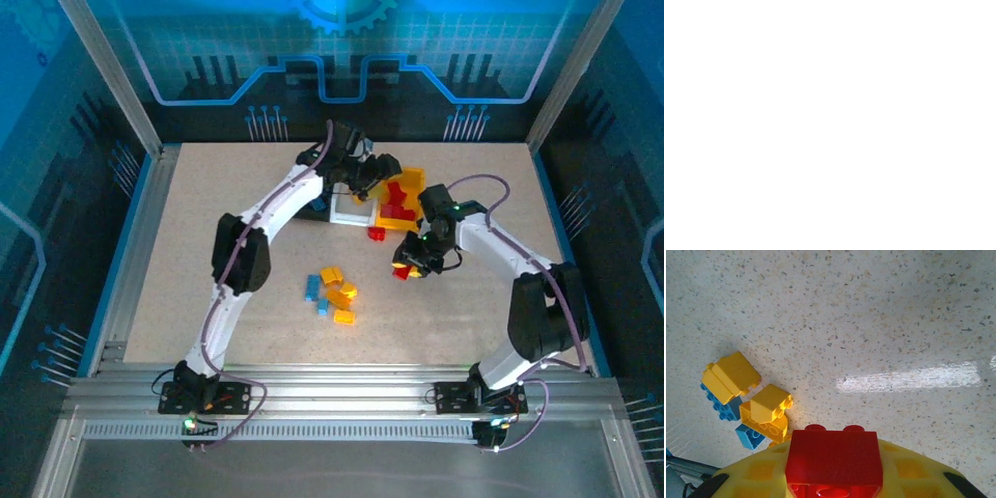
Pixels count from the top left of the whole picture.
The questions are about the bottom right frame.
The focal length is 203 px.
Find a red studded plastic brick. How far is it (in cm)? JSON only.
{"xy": [833, 454], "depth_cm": 7.0}
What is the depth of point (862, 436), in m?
0.076
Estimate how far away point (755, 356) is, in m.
0.216
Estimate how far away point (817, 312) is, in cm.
16.0
